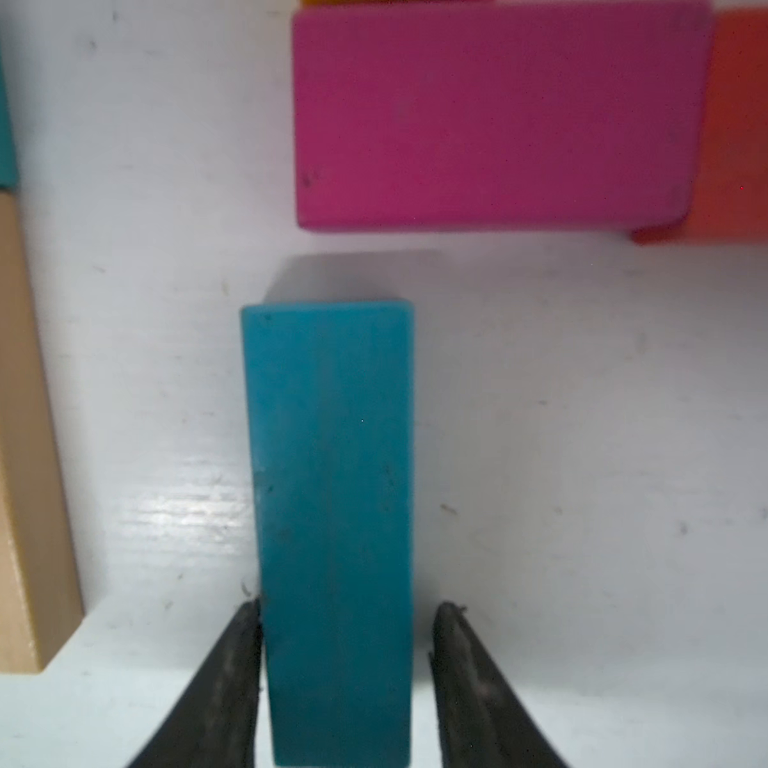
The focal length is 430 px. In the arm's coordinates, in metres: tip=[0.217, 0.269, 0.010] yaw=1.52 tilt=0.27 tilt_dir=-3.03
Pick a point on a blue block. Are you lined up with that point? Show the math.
Blue block: at (322, 473)
Spot straight below the gripper: (359, 631)
Gap right in the picture ≈ -0.007 m
Gap up in the picture ≈ 0.039 m
Picture right, in the arm's axes = (cos(yaw), sin(yaw)) = (cos(1.52), sin(1.52)) = (0.051, 0.999)
Picture up, in the arm's axes = (-sin(yaw), cos(yaw)) = (-0.999, 0.051)
Move = gap right × picture right + gap up × picture up = -0.007 × (0.051, 0.999) + 0.039 × (-0.999, 0.051) = (-0.039, -0.005) m
New position = tip + move = (0.217, 0.269) + (-0.039, -0.005) = (0.178, 0.264) m
Length of the move = √((-0.039)² + (-0.005)²) = 0.039 m
Lined up (within 0.02 m)? 0.039 ≥ 0.02, so no
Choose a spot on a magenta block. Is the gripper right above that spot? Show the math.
Magenta block: at (480, 116)
Spot straight below the gripper: (359, 631)
Gap right in the picture ≈ 0.018 m
Gap up in the picture ≈ 0.093 m
Picture right, in the arm's axes = (cos(yaw), sin(yaw)) = (cos(1.52), sin(1.52)) = (0.051, 0.999)
Picture up, in the arm's axes = (-sin(yaw), cos(yaw)) = (-0.999, 0.051)
Move = gap right × picture right + gap up × picture up = 0.018 × (0.051, 0.999) + 0.093 × (-0.999, 0.051) = (-0.092, 0.023) m
New position = tip + move = (0.217, 0.269) + (-0.092, 0.023) = (0.125, 0.292) m
Length of the move = √((-0.092)² + 0.023²) = 0.095 m
Lined up (within 0.02 m)? 0.095 ≥ 0.02, so no
